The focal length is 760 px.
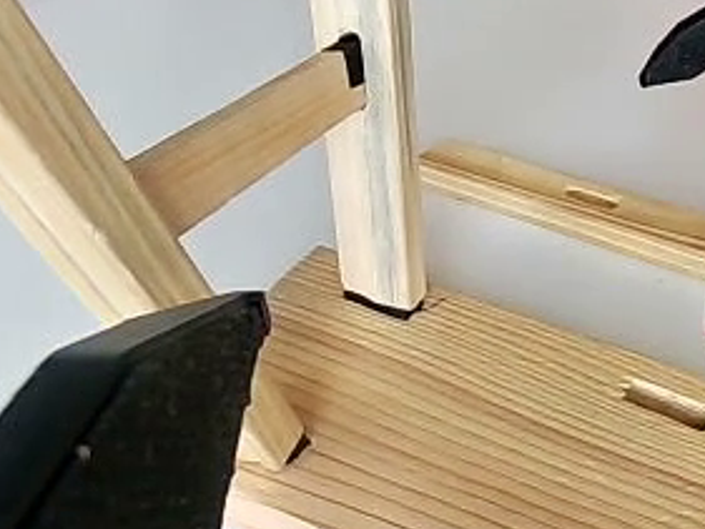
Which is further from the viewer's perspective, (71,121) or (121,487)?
(71,121)

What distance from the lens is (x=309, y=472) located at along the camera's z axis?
0.285 metres

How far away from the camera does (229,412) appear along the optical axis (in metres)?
0.092

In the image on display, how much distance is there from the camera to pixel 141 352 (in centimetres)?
7.5

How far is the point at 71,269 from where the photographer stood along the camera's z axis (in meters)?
0.220

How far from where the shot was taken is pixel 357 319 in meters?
0.348

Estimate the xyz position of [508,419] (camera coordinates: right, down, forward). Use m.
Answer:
(0.062, 0.062, 0.299)

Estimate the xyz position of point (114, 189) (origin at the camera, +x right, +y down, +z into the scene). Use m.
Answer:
(-0.059, -0.019, 0.203)

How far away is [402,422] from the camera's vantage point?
301 millimetres

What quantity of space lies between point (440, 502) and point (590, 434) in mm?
67

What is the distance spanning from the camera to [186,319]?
8.6 cm

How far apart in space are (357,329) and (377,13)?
5.37 inches

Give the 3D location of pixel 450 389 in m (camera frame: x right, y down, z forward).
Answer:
(0.041, 0.052, 0.313)

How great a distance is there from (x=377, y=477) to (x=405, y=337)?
7.5cm

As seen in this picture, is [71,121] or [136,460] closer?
[136,460]

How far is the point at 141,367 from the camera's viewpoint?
73mm

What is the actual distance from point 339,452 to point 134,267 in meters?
0.119

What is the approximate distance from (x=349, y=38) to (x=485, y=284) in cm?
16.6

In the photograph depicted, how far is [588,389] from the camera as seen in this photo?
0.308m

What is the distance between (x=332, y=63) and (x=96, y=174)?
114mm
